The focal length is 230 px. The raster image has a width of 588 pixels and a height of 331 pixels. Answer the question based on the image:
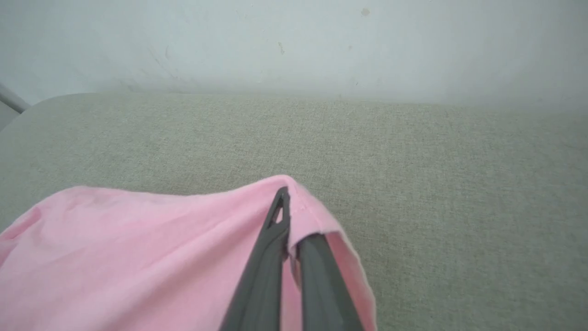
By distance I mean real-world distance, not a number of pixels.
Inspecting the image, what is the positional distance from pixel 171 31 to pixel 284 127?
292 mm

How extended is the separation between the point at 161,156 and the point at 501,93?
0.468 meters

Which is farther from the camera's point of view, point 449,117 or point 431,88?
point 431,88

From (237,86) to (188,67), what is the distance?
0.325ft

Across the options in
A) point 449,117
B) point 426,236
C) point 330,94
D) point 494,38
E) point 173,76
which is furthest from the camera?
point 173,76

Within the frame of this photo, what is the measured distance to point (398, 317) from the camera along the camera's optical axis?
0.441ft

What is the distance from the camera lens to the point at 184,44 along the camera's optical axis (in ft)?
1.275

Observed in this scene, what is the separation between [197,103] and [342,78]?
22.8 centimetres

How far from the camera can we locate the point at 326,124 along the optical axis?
0.798 ft

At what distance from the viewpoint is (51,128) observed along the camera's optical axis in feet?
1.079

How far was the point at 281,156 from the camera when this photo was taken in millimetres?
222

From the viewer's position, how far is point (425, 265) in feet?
0.488

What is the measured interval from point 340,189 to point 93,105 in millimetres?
408

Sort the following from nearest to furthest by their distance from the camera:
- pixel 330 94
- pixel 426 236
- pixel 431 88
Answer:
pixel 426 236, pixel 431 88, pixel 330 94

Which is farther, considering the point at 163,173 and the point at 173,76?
the point at 173,76

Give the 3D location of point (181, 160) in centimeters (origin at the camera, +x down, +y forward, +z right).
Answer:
(-0.4, 23.6, -11.6)

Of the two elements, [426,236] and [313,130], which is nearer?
[426,236]

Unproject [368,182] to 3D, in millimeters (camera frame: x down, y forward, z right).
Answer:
(16, 191, 64)

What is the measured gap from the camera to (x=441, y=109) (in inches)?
9.23

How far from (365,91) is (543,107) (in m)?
0.263

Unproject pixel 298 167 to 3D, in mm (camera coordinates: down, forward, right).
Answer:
(3, 210, 6)

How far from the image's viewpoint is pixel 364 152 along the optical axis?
0.211 meters

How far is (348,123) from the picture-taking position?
239mm
